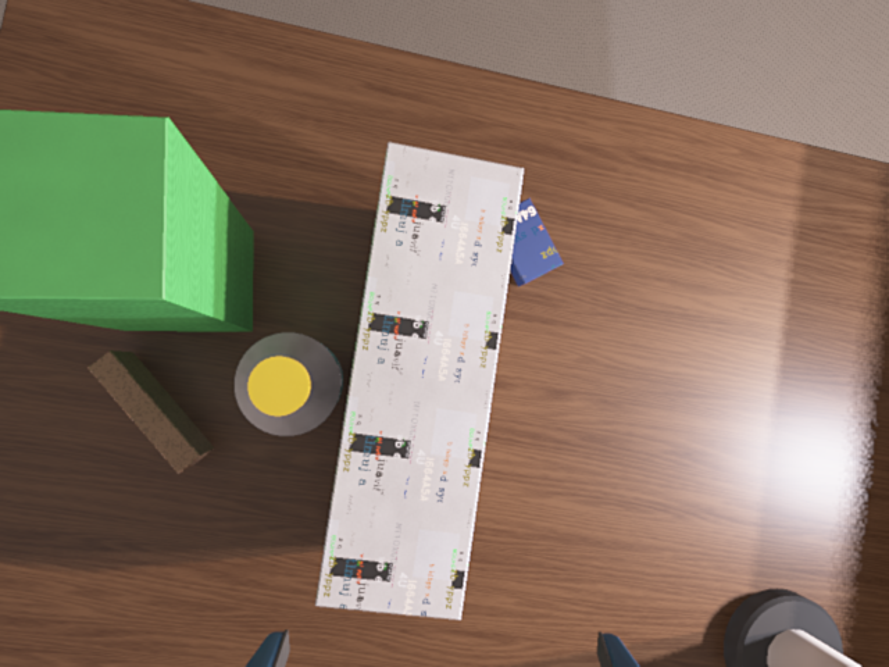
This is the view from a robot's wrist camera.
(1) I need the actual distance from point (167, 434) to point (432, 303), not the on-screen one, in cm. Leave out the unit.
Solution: 21
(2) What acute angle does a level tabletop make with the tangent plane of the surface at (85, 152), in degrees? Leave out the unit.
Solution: 0
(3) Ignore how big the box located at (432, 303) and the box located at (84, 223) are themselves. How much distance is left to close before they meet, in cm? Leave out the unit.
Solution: 8
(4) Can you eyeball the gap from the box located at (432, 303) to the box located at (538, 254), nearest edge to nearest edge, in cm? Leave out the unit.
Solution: 1
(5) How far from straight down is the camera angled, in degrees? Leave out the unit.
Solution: 9
